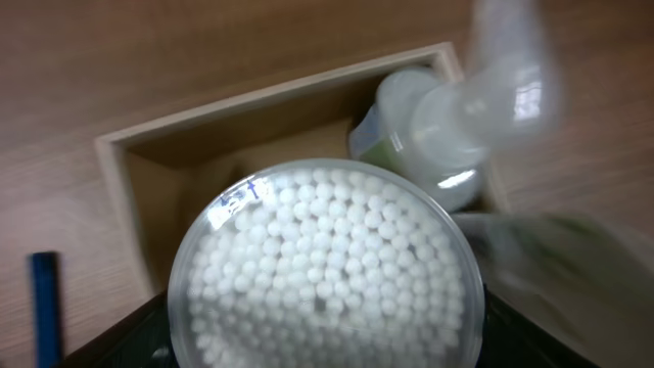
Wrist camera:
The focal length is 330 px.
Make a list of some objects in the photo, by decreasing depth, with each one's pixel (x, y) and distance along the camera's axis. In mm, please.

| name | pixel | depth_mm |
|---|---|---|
| blue pen | [43, 265] | 243 |
| wooden box | [160, 173] | 219 |

